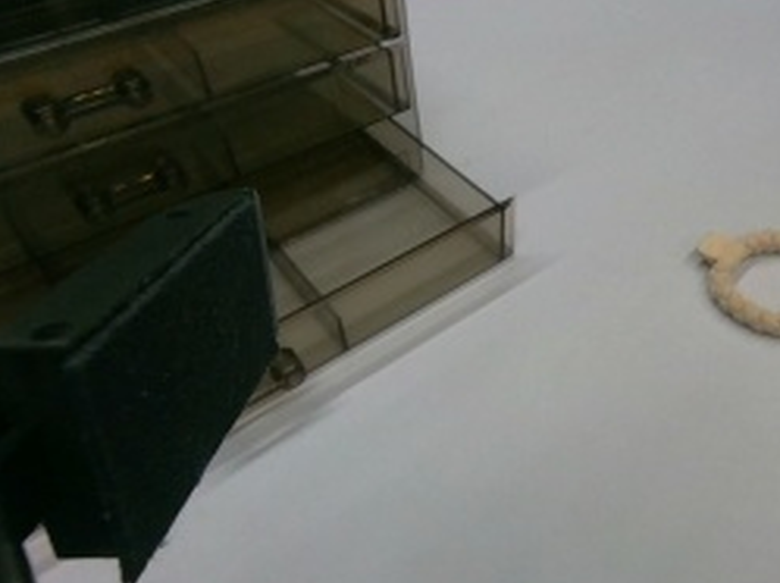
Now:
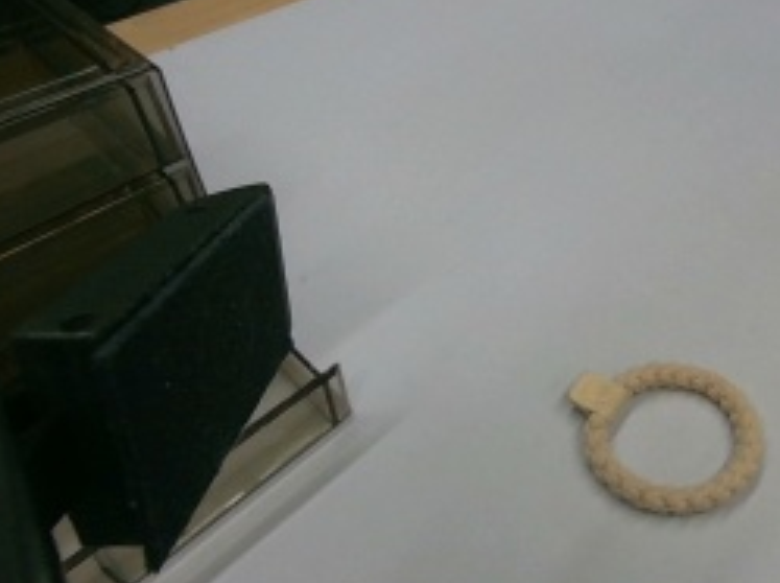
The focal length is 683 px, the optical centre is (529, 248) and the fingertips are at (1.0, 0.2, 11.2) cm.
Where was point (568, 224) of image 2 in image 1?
[692, 136]
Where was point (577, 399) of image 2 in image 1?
[705, 252]
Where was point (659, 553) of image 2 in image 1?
[775, 365]
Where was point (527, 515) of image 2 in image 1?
[662, 329]
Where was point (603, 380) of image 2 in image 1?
[726, 239]
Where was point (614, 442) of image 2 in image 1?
[736, 284]
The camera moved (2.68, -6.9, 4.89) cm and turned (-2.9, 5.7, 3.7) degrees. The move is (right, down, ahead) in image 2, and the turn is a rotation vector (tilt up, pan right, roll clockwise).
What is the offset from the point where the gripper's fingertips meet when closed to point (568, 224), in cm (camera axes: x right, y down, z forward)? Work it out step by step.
In image 1: (692, 136)
Lens distortion: small
Without the rotation = (692, 136) rotated by (2.9, -5.7, -3.7) degrees = (614, 94)
Parallax in y = 94 - 224 = -130 px
Pixels from centre = 94 - 248 = -154 px
Depth = (focal length · move down - pixels from centre · move ahead) / parallax = (683 · (-6.9) - (-154) · 4.89) / (-130) = (-4712.7 - (-753.06)) / (-130) = -3959.64 / (-130) = 30.5 cm
Right of the camera = (x - centre x) · depth / focal length = (568 - 529) · 30.5 / 683 = 1.7 cm
Down from the camera = (y - centre y) · depth / focal length = (224 - 248) · 30.5 / 683 = -1.1 cm
Offset = (right, down, depth) - fingertips = (1.7, -1.1, 30.5) - (1.0, 0.2, 11.2) = (0.7, -1.3, 19.3) cm
Is that point where the fingertips would close? no
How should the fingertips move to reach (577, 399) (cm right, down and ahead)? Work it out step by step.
In image 1: (705, 252)
Lens distortion: small
Without the rotation = (705, 252) rotated by (2.9, -5.7, -3.7) degrees = (633, 209)
Parallax in y = 209 - 399 = -190 px
Pixels from centre = 209 - 248 = -39 px
Depth = (focal length · move down - pixels from centre · move ahead) / parallax = (683 · (-6.9) - (-39) · 4.89) / (-190) = (-4712.7 - (-190.71)) / (-190) = -4521.99 / (-190) = 23.8 cm
Right of the camera = (x - centre x) · depth / focal length = (577 - 529) · 23.8 / 683 = 1.7 cm
Down from the camera = (y - centre y) · depth / focal length = (399 - 248) · 23.8 / 683 = 5.3 cm
Offset = (right, down, depth) - fingertips = (1.7, 5.3, 23.8) - (1.0, 0.2, 11.2) = (0.7, 5.1, 12.6) cm
Is that point where the fingertips would close? no
